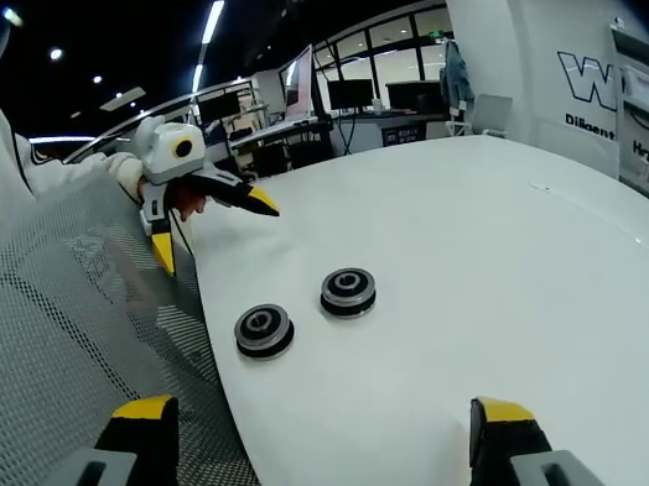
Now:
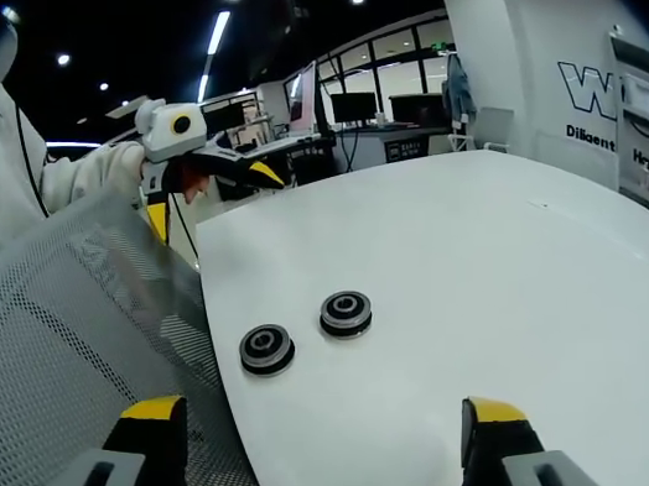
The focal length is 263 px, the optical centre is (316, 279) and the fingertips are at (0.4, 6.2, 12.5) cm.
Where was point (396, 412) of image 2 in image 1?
[403, 397]
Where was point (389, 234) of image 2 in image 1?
[390, 213]
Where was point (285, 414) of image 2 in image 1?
[284, 401]
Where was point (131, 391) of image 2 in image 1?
[125, 382]
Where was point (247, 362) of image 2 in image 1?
[242, 345]
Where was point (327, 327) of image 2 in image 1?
[328, 305]
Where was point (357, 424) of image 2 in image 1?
[362, 411]
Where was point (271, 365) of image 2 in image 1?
[269, 348]
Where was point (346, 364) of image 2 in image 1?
[348, 345]
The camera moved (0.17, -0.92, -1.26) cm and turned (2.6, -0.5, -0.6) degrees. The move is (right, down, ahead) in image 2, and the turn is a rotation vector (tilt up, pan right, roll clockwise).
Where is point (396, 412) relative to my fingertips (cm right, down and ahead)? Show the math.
Match in image 1: (403, 397)
Lens distortion: too large to triangulate
Depth by eye: about 14.8 cm
Right of the camera: about 5.2 cm
Down from the camera: about 8.5 cm
Offset = (right, down, depth) - fingertips = (5.2, 8.5, 14.8) - (0.4, 6.2, 12.5) = (4.8, 2.3, 2.3) cm
Would the fingertips close on that exact spot? no
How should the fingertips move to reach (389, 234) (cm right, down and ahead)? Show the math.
Match in image 1: (390, 213)
Lens distortion: small
Corrected for the turn = (390, 213) rotated by (-2.6, 0.5, 0.6) degrees = (392, 226)
Disparity in y = 226 - 234 = -8 px, too small to triangulate
Depth by eye: about 34.4 cm
Right of the camera: about 9.9 cm
Down from the camera: about -6.1 cm
Offset = (right, down, depth) - fingertips = (9.9, -6.1, 34.4) - (0.4, 6.2, 12.5) = (9.5, -12.3, 21.9) cm
Would the fingertips close on that exact spot? no
